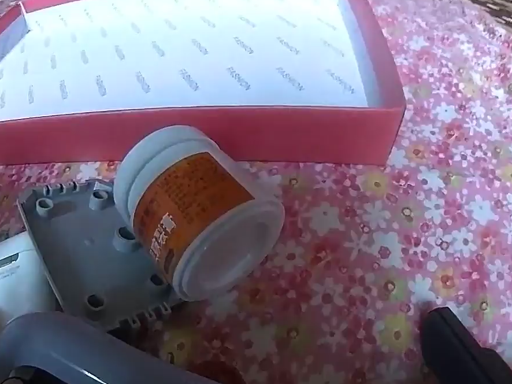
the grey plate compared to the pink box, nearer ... The grey plate.
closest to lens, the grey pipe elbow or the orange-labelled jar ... The grey pipe elbow.
